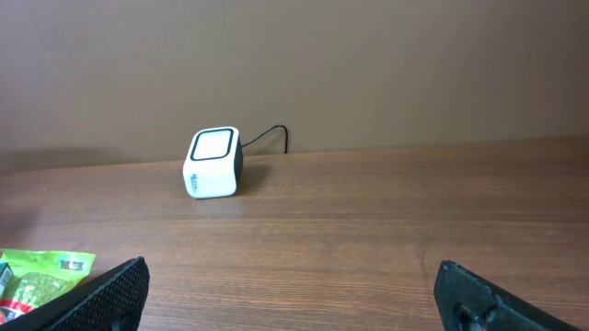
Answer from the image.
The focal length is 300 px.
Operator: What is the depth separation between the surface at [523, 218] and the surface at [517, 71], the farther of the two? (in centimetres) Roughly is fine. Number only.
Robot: 14
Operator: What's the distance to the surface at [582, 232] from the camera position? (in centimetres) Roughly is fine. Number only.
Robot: 33
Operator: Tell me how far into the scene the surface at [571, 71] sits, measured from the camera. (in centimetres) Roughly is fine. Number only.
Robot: 49
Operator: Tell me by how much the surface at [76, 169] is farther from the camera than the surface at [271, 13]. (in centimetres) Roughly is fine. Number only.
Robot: 21
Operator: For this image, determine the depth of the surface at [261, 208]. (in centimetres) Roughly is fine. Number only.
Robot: 47
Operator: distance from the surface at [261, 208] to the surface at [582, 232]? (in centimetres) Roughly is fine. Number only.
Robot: 40
